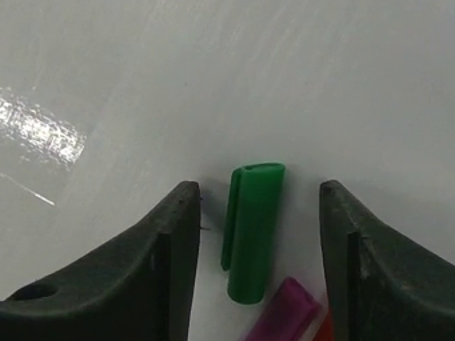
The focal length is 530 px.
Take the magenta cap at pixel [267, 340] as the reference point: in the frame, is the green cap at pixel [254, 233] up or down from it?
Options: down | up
up
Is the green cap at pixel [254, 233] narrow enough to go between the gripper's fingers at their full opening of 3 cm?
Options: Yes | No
Yes
